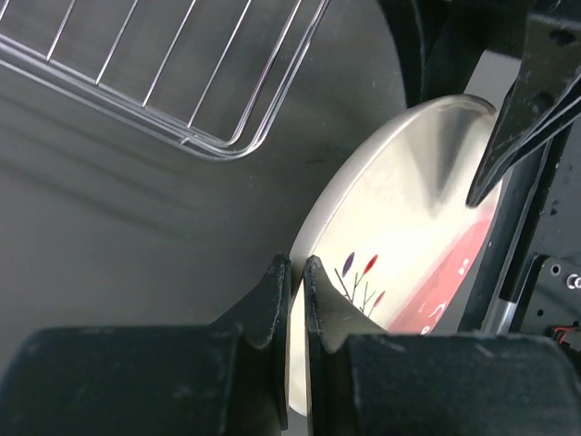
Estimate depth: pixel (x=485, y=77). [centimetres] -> 29.3 centimetres.
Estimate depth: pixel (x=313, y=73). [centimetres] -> 26.8 centimetres.
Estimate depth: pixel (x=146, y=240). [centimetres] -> 25.7 centimetres.
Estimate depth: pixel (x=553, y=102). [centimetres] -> 13.4 centimetres.
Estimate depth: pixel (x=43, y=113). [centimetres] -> 23.9 centimetres.
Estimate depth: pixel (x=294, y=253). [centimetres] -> 14.1 centimetres.
